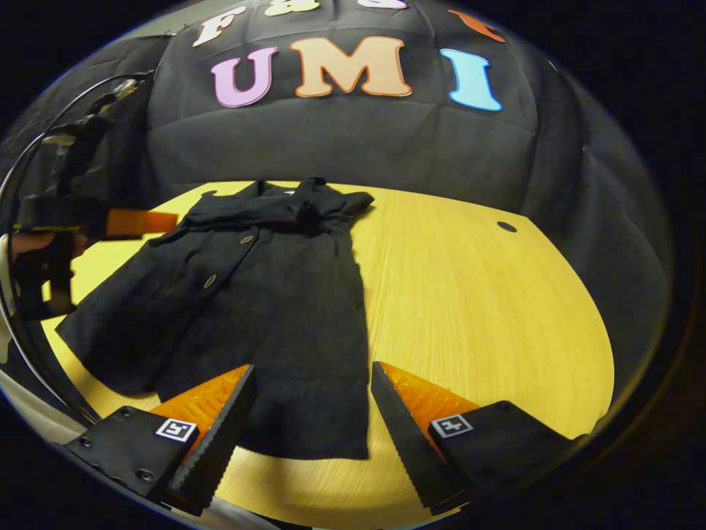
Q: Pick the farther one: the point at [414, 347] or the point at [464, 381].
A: The point at [414, 347].
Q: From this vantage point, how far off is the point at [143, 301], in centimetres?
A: Approx. 21.4 centimetres.
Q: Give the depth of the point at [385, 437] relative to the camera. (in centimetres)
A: Approx. 13.0 centimetres.
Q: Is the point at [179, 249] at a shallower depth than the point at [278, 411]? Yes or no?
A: No.
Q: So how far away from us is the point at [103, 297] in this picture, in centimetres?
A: Approx. 20.0 centimetres.
